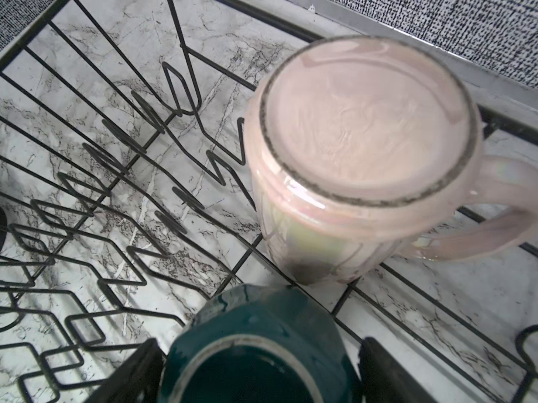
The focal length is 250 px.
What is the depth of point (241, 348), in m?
0.073
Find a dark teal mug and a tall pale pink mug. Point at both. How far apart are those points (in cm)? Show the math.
Dark teal mug: pixel (250, 383), depth ≈ 7.2 cm
Tall pale pink mug: pixel (355, 153), depth ≈ 8.1 cm
Difference in the image plane ≈ 7.3 cm
Depth difference = 8.1 - 7.2 = 0.9 cm
Distance = sqrt(difference in the image plane^2 + depth difference^2) = sqrt(7.3^2 + 0.9^2) = 7.4 cm
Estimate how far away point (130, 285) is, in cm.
23.7
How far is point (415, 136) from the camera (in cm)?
7.9
